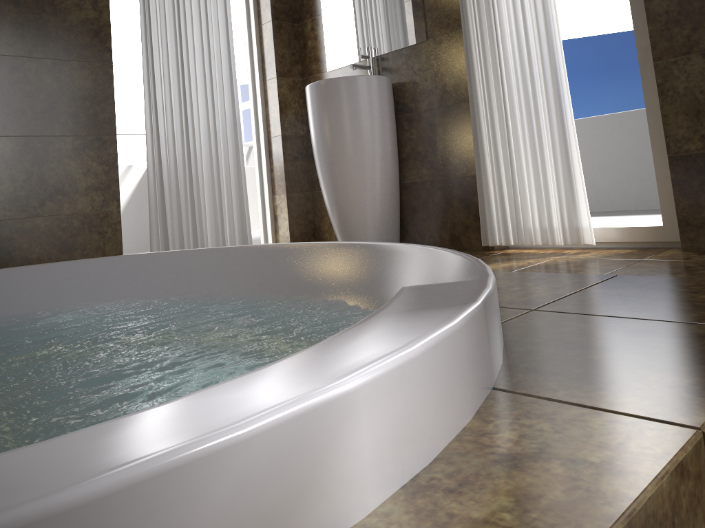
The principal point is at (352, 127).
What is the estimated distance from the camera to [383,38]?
128 inches

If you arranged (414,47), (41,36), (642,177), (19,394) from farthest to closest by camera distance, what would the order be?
1. (642,177)
2. (414,47)
3. (41,36)
4. (19,394)

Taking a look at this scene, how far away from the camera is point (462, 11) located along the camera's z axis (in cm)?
284

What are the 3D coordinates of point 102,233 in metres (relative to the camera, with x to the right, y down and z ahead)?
(-1.17, 0.50, 2.78)

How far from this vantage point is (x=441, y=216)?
2.98 metres

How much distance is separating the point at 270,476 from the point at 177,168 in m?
2.81

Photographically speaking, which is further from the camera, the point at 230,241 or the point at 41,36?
the point at 230,241

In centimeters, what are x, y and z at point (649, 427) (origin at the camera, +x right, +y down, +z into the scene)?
(24, 24, 48)

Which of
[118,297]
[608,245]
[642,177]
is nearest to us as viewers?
[118,297]

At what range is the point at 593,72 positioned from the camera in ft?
53.2

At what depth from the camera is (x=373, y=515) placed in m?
0.39

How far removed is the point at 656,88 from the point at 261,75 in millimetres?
2246

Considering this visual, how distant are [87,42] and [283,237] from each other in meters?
1.54

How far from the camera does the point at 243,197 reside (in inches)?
128

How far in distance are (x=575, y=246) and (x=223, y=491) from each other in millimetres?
2533

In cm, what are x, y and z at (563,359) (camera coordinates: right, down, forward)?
(24, 26, 68)

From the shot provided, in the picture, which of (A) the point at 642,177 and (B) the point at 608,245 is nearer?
(B) the point at 608,245

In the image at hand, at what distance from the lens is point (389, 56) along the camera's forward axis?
324cm

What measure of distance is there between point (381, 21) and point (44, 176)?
1832 mm

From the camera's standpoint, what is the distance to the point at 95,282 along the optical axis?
1751 millimetres

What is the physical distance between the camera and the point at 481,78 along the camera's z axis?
2.77 m

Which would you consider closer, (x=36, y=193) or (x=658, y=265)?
(x=658, y=265)

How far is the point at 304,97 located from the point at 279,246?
214cm
